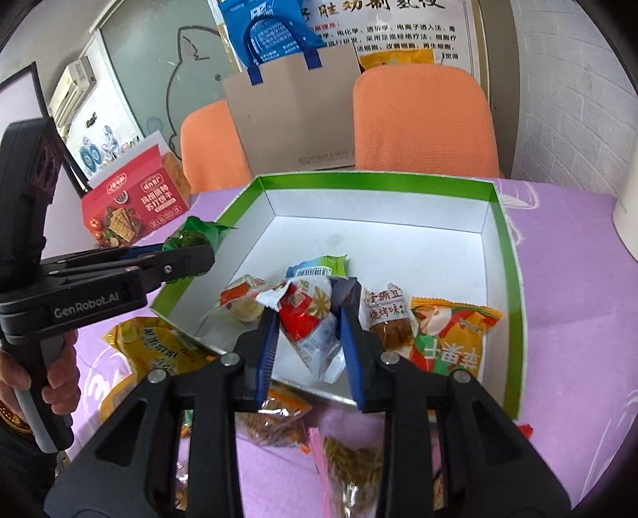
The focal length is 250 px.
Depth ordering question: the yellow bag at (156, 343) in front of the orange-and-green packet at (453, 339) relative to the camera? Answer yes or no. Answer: No
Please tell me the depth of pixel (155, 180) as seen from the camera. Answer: Roughly 38 centimeters from the viewpoint.
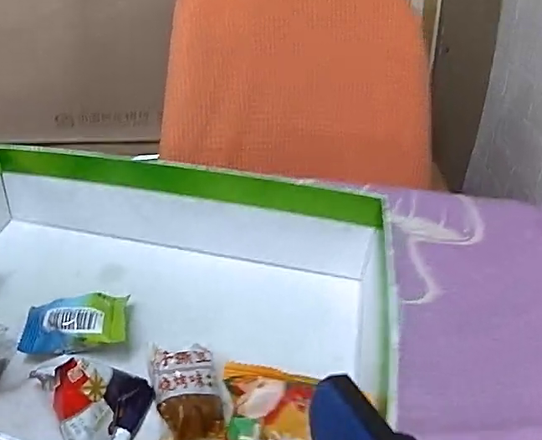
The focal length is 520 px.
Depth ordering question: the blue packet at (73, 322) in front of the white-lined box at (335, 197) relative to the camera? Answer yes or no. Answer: Yes
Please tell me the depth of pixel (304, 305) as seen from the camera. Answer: Roughly 33 centimeters from the viewpoint.
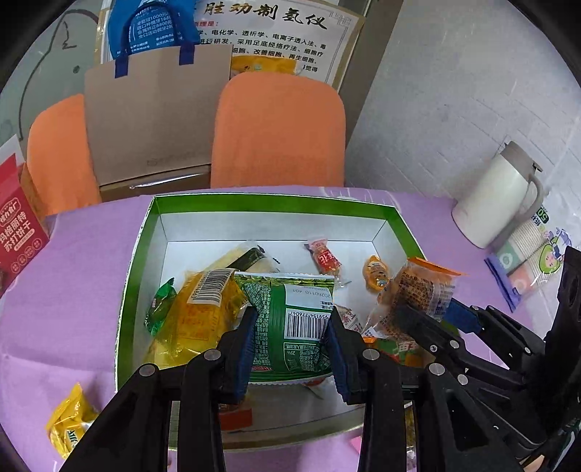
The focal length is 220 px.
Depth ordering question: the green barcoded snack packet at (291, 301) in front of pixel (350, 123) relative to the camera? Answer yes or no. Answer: Yes
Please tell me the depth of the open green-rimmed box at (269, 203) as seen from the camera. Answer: Roughly 22 centimeters from the viewpoint.
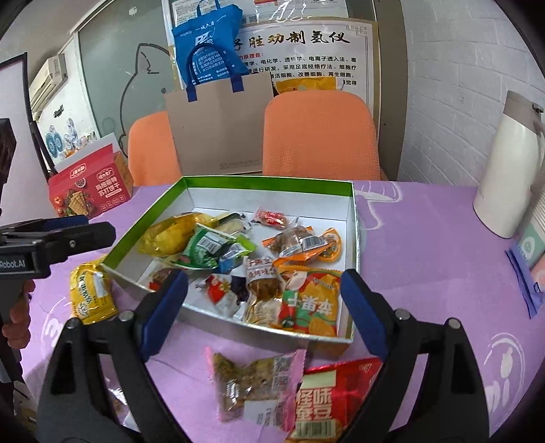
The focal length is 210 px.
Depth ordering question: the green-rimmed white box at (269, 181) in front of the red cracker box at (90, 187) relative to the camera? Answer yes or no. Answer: Yes
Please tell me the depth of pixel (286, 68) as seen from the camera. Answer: Roughly 73 centimeters from the viewpoint.
